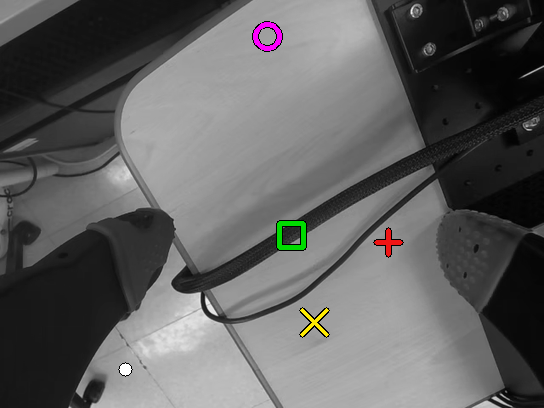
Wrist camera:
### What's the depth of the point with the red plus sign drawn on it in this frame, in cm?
Roughly 31.1cm

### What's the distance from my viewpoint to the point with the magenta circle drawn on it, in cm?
Roughly 26.5cm

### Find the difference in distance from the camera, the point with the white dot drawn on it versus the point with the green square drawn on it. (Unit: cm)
Roughly 86.1cm

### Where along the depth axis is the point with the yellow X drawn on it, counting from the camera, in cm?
Roughly 33.0cm

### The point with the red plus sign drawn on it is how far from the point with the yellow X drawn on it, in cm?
Roughly 10.6cm

